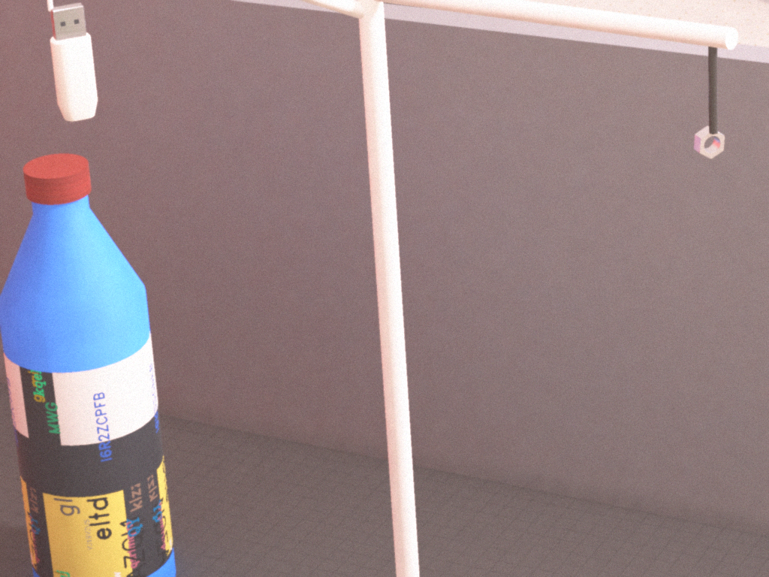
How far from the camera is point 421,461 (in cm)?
143.1

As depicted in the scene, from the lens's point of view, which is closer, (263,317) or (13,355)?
(13,355)

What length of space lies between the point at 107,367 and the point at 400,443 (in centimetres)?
17.6

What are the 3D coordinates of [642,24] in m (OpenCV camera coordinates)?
(0.093, -0.095, 0.964)

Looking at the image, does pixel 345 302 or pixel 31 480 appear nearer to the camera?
pixel 31 480

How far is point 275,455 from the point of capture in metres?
1.428

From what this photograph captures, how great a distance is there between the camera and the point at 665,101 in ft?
4.176

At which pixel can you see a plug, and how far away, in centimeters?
(73, 63), 101.2 centimeters

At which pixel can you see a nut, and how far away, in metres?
(714, 148), 0.970 metres

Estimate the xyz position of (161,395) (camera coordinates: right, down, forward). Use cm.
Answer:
(-12.5, 6.0, 149.9)

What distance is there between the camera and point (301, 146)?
4.542 ft

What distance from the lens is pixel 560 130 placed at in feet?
4.287

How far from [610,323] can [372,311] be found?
137 millimetres

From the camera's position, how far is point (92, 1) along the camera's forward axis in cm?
141.0

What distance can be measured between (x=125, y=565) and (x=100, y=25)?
30.3cm

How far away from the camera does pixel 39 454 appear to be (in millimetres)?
1260

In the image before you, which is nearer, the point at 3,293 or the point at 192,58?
the point at 3,293

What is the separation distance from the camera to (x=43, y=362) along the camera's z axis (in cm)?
123.6

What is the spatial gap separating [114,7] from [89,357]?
0.248 metres
